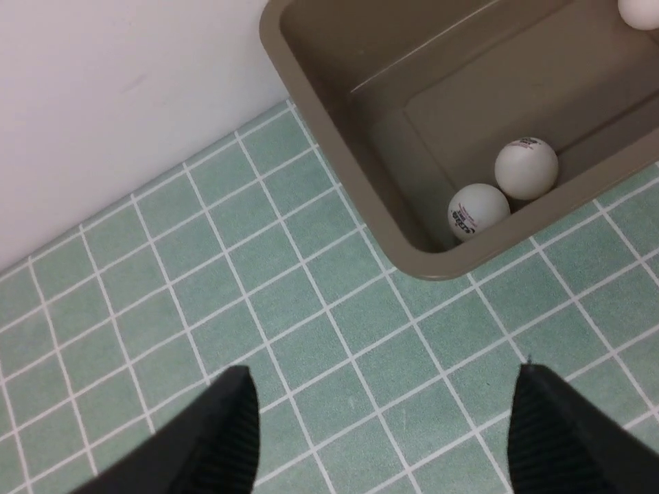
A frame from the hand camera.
The distance from the camera to pixel (623, 90) is forty-two centimetres.
Measured point to point, pixel (5, 398) and pixel (246, 419) are forty-four centimetres apart.
The z-distance from the camera to pixel (500, 288) is forty centimetres.
From the camera's viewpoint, the closer of pixel (5, 398) and pixel (246, 419) is pixel (246, 419).
The camera is separated from pixel (154, 442) by nine centimetres.
The depth of pixel (506, 197) is forty-two centimetres.
